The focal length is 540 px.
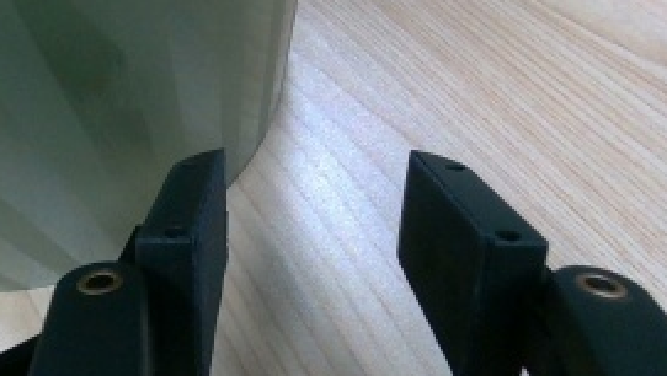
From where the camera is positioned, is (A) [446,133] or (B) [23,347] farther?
(A) [446,133]

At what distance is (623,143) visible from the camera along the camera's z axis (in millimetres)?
177

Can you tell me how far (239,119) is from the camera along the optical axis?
0.441 ft

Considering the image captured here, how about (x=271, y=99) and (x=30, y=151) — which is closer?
(x=30, y=151)

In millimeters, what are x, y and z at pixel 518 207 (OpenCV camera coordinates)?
(52, 6, 163)

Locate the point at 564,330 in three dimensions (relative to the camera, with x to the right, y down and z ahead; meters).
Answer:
(0.027, 0.017, 0.067)

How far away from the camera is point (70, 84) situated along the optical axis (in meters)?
0.080

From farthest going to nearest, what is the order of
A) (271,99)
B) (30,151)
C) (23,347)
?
1. (271,99)
2. (30,151)
3. (23,347)

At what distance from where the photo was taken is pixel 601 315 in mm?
66

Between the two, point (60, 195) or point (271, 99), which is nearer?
point (60, 195)

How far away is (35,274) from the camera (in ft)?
0.414

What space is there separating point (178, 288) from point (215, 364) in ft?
0.226

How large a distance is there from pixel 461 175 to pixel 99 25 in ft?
0.207

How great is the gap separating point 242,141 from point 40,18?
0.079 meters

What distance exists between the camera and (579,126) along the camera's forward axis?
0.586ft

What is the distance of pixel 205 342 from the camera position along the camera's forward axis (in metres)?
0.078

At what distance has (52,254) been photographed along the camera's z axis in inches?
4.67

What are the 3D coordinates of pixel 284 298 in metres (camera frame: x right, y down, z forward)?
(-0.013, 0.029, 0.143)

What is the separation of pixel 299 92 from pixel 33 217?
0.313 feet

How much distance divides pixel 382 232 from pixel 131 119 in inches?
3.18

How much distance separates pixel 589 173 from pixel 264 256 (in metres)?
0.100

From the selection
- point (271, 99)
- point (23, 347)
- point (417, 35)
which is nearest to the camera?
point (23, 347)

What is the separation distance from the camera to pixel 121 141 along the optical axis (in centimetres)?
9.8
